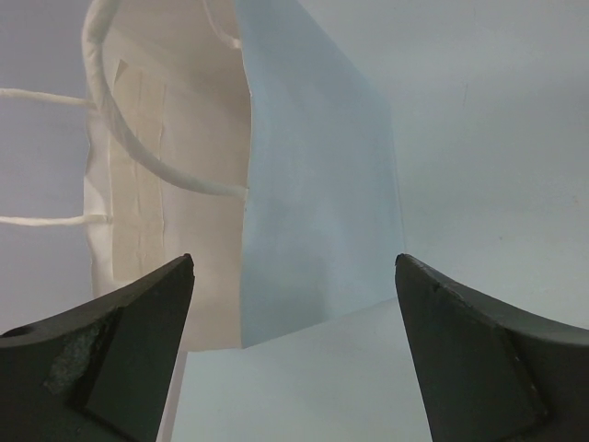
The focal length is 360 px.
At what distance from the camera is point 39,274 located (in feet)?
1.407

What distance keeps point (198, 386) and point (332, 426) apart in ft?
0.689

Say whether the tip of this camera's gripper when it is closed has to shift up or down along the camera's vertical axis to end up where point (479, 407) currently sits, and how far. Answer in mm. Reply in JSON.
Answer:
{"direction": "down", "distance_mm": 25}

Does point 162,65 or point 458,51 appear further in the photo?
point 458,51

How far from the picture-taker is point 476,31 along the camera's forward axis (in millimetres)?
363

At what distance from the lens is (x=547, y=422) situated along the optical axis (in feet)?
0.212

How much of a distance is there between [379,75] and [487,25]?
0.376 ft

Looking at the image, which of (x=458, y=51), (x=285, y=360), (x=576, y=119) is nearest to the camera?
(x=576, y=119)

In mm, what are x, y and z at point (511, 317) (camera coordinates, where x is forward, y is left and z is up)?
(85, -51, -22)

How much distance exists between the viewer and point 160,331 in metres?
0.114

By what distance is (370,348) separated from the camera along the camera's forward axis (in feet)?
1.281

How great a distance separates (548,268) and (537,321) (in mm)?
288

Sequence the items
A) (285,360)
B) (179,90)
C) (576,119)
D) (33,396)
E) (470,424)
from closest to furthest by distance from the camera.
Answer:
(33,396) < (470,424) < (179,90) < (576,119) < (285,360)

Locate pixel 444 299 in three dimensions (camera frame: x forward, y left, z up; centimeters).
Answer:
(10.1, -4.2, -2.1)

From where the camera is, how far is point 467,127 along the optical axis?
360 millimetres

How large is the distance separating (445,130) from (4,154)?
502 mm

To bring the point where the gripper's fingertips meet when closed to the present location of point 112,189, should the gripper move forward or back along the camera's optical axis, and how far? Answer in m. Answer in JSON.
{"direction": "forward", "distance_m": 0.085}

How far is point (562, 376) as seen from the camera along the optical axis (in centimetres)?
5.7

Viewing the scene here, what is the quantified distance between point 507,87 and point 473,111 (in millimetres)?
36

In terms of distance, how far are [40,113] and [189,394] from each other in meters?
0.417

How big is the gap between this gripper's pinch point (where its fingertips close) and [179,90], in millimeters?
210

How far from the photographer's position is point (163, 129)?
28.2 centimetres

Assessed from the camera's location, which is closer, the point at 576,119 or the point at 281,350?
the point at 576,119

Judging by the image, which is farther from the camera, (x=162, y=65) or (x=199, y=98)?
(x=199, y=98)

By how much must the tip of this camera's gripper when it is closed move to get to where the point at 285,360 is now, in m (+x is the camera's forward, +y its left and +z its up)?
(0.293, 0.013, -0.151)

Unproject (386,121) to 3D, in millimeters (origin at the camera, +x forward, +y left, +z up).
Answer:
(400, -100, 115)

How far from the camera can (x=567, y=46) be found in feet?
1.060
